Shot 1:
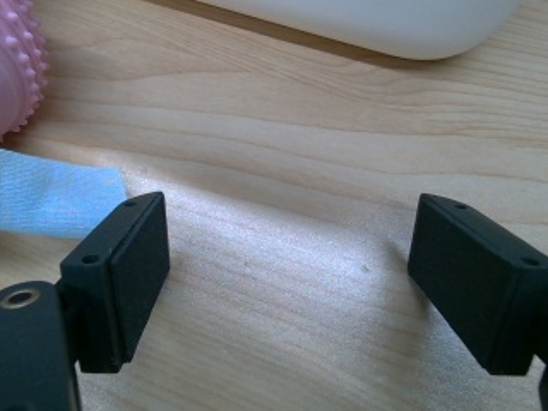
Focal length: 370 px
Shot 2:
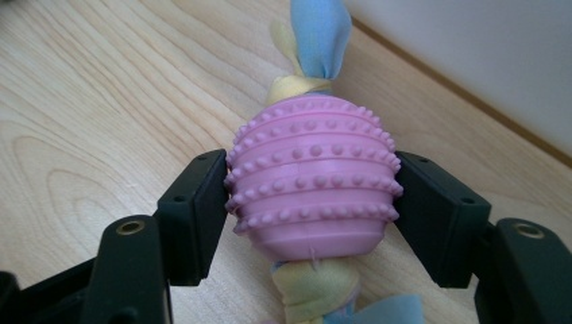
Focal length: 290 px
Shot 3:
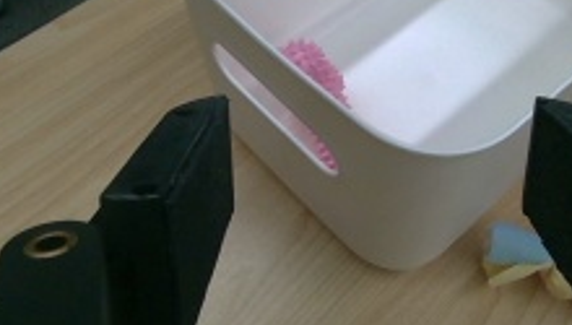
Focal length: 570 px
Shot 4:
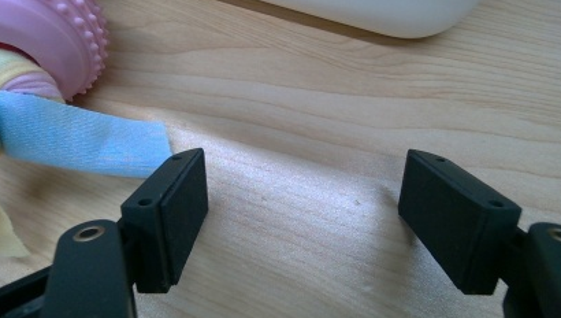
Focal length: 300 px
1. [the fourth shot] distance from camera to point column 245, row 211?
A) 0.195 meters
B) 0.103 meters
B
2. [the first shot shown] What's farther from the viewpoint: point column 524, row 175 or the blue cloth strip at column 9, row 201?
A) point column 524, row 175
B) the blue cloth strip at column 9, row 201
A
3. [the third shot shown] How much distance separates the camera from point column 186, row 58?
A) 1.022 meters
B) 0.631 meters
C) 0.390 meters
C
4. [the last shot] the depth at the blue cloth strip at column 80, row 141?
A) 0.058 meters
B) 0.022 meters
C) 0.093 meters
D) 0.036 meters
C
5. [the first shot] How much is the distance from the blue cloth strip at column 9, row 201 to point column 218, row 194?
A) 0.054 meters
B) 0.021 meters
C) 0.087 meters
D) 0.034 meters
A
